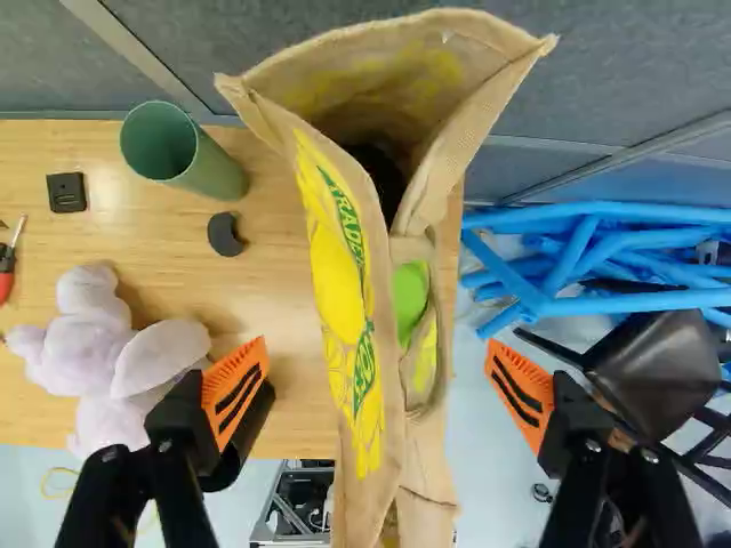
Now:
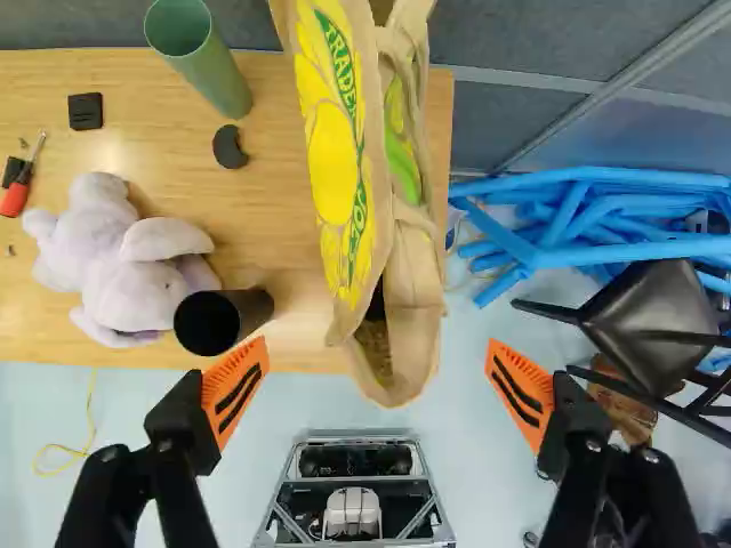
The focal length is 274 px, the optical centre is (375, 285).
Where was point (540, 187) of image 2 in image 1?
[550, 220]
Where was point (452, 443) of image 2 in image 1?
[452, 467]
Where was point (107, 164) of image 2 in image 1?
[95, 250]
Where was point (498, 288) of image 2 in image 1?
[502, 320]
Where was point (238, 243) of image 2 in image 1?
[236, 331]
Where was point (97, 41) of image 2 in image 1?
[74, 106]
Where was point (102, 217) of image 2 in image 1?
[92, 329]
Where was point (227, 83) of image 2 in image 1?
[220, 183]
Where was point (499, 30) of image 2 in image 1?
[519, 109]
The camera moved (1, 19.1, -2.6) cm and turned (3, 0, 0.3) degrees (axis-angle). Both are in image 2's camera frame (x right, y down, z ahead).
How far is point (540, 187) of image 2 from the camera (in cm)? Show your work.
Same point in image 1: (550, 220)
Lens distortion: small
Without the rotation = (550, 220) rotated by (-3, 0, -0.3) degrees = (548, 234)
Shift in y = 234 − 187 = 47 px
Pixels from centre = 234 − 285 = -51 px
Depth = (focal length × move down − pixels from centre × move ahead) / shift = (274 × 19.1 − (-51) × (-2.6)) / 47 = (5233.4 − 132.6) / 47 = 5100.8 / 47 = 108.5 cm
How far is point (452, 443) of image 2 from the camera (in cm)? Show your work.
Same point in image 1: (452, 467)
Lens distortion: small
Without the rotation = (452, 467) rotated by (-3, 0, -0.3) degrees = (456, 488)
Shift in y = 488 − 443 = 45 px
Pixels from centre = 488 − 285 = 203 px
Depth = (focal length × move down − pixels from centre × move ahead) / shift = (274 × 19.1 − 203 × (-2.6)) / 45 = (5233.4 − (-527.8)) / 45 = 5761.2 / 45 = 128.0 cm
